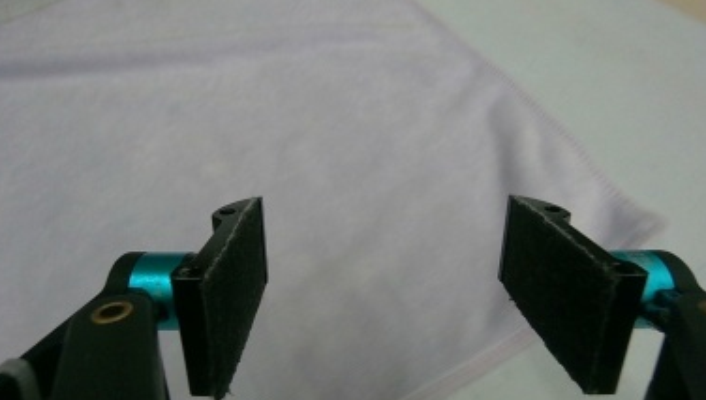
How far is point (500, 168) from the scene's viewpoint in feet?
0.662

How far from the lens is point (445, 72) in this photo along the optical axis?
241 millimetres

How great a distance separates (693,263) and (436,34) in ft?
0.597

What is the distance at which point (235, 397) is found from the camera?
0.144m

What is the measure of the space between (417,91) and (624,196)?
4.53 inches

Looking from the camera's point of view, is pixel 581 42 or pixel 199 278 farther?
pixel 581 42

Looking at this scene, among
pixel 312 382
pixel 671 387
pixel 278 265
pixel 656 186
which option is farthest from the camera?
pixel 656 186

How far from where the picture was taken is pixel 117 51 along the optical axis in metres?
0.262

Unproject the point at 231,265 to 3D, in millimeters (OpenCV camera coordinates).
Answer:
(-24, 13, 80)

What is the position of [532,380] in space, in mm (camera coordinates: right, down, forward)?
(65, 65, 147)

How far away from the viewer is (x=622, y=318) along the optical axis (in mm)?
69

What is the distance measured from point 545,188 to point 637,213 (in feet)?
0.133

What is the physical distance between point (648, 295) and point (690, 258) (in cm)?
13.6

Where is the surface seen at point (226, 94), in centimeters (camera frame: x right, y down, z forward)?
(-7.3, -6.1, 23.5)

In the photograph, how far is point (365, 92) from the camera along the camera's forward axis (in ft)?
0.764

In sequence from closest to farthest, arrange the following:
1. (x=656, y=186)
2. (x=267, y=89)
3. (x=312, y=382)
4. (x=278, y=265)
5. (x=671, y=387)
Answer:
(x=671, y=387) → (x=312, y=382) → (x=278, y=265) → (x=656, y=186) → (x=267, y=89)

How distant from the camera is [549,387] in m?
0.146

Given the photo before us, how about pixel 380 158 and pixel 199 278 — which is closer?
pixel 199 278

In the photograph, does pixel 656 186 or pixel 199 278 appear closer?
pixel 199 278

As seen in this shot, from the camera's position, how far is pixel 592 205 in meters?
0.189

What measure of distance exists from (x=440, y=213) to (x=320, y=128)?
78 mm

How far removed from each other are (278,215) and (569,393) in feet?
0.441

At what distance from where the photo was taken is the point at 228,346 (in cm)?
7.5
